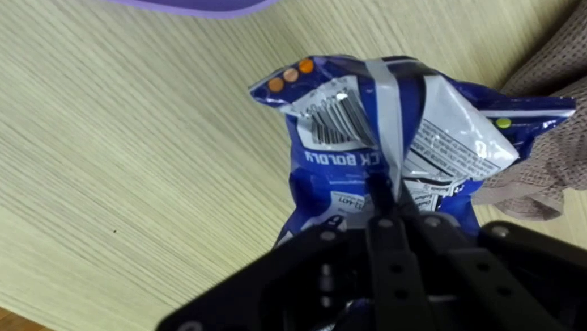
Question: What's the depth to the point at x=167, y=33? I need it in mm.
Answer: 265

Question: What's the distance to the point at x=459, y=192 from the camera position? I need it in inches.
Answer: 6.2

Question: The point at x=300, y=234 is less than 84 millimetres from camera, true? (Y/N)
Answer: N

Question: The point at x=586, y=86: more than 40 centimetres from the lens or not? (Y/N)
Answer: N

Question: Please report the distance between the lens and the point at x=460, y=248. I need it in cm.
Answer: 10.4

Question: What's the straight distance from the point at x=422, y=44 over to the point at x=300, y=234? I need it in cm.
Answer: 22.2

